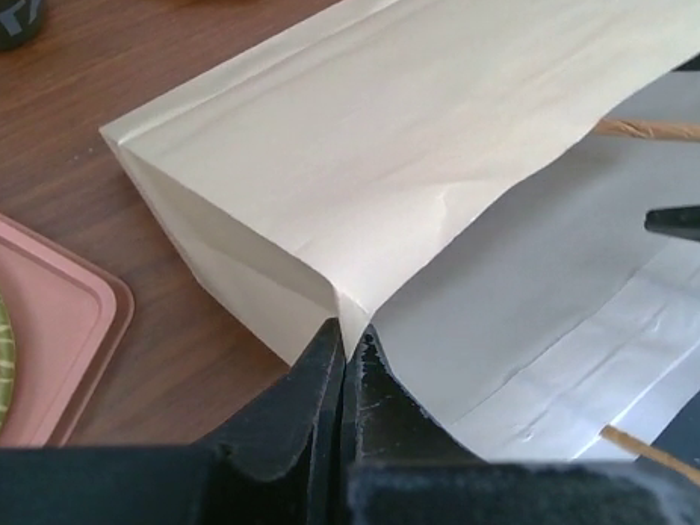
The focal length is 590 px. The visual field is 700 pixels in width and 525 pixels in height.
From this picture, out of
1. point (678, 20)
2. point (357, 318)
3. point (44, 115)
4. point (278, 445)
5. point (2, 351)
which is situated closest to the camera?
point (278, 445)

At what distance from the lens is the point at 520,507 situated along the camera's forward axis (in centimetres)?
3.2

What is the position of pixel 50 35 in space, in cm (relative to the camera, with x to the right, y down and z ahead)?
(-19.5, -14.8, 38.5)

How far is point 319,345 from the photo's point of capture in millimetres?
122

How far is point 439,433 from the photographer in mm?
82

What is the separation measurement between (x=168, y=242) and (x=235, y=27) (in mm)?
160

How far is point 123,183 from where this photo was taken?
386mm

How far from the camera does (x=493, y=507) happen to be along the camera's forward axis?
0.03 m

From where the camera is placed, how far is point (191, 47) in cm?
40.7

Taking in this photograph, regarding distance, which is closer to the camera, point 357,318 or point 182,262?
point 357,318

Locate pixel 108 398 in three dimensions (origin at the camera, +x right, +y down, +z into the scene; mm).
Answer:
(-147, 82, 370)

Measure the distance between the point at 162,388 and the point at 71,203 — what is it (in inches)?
5.08

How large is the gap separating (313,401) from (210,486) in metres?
0.06

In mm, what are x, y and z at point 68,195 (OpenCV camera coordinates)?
(-177, -42, 377)

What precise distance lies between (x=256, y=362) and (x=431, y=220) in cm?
28.6

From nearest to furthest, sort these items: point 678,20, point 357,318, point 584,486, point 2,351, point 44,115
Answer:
point 584,486, point 357,318, point 678,20, point 2,351, point 44,115

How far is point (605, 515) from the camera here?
3.2cm

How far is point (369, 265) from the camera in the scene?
0.412 feet

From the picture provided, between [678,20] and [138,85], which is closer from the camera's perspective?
[678,20]

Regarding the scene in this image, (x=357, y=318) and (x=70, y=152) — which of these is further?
(x=70, y=152)

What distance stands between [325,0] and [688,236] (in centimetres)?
34.5

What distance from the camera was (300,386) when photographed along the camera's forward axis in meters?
0.10

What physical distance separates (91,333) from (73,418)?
6.1cm
